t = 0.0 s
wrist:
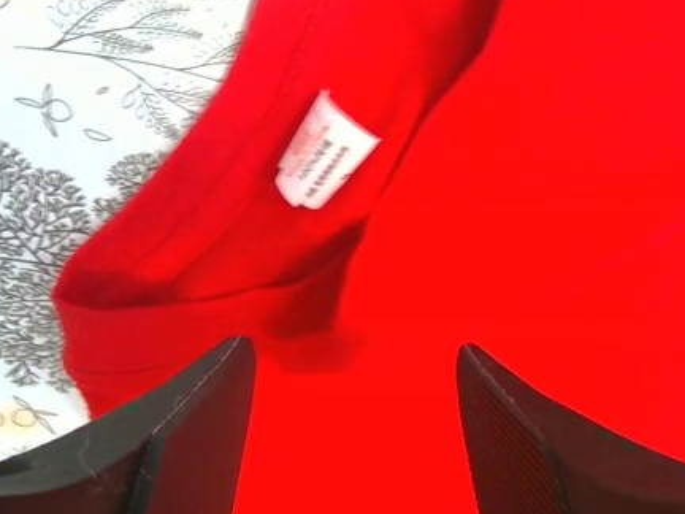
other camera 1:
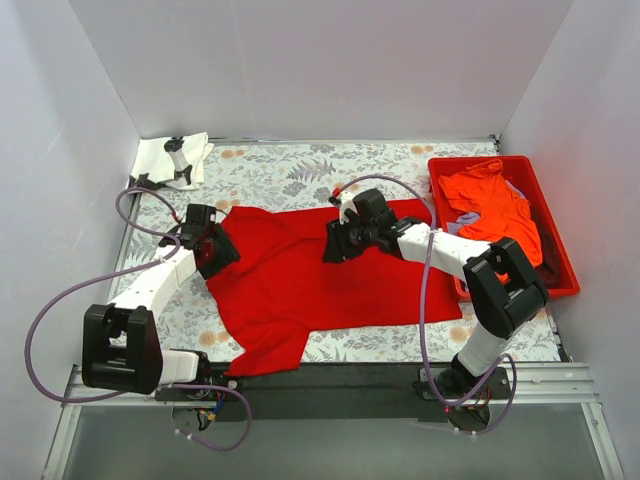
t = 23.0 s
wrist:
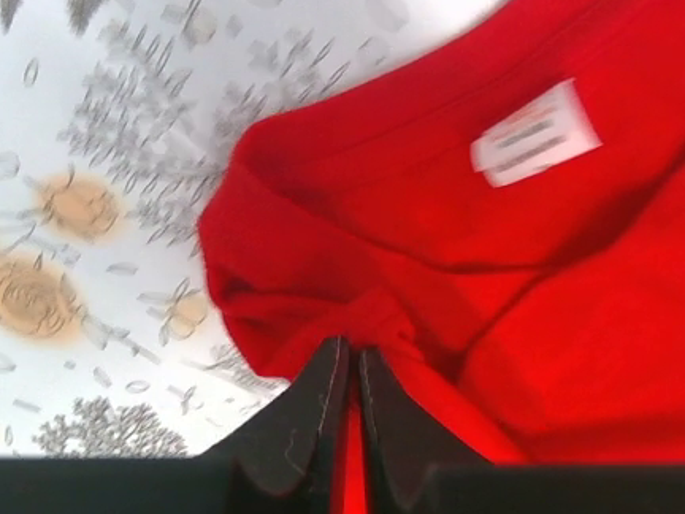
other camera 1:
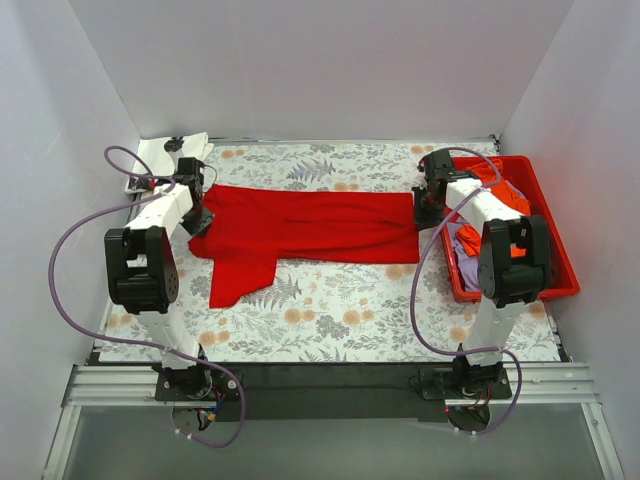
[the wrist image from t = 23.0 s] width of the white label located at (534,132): 1.8 cm
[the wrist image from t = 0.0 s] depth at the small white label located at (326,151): 15.9 cm
